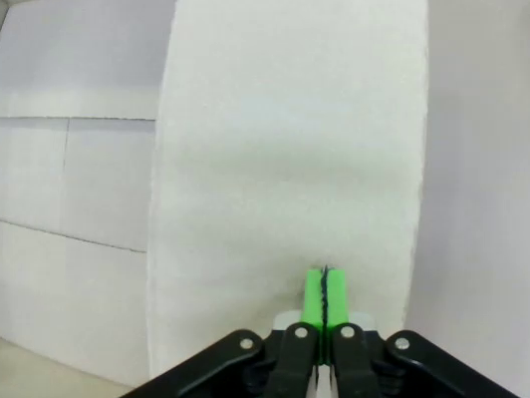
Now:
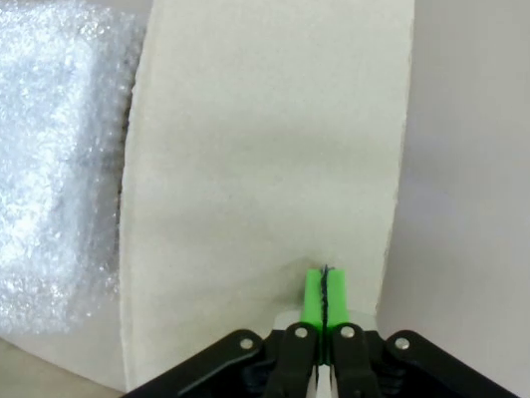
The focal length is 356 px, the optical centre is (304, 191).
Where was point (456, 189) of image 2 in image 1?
[435, 184]
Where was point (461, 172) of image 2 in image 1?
[439, 169]
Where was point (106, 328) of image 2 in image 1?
[121, 327]
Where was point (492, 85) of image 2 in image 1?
[464, 91]
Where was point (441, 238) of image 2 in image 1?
[424, 229]
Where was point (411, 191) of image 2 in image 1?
hidden
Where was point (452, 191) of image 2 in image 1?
[432, 186]
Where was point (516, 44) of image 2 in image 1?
[485, 53]
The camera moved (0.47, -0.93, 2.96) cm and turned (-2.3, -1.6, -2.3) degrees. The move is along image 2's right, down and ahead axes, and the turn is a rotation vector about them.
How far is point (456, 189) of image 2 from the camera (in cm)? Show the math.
Same point in image 1: (435, 184)
Lens distortion: too large to triangulate
Depth by eye ≈ 21.7 cm
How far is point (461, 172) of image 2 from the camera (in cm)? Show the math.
Same point in image 1: (439, 169)
Lens distortion: too large to triangulate
Depth by eye ≈ 21.6 cm
